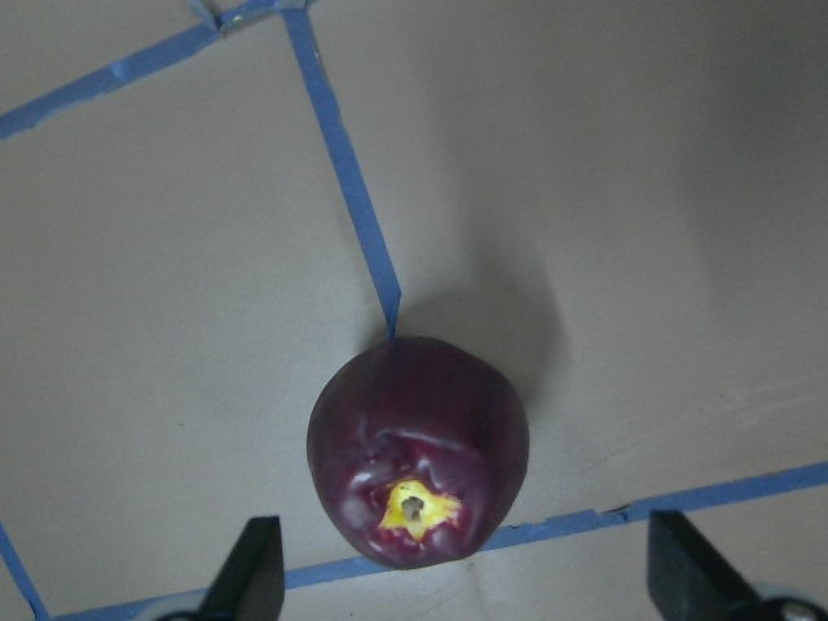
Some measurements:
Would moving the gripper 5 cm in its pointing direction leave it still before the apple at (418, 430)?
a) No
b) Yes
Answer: a)
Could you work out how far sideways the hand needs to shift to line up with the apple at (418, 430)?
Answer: left by 0.011 m
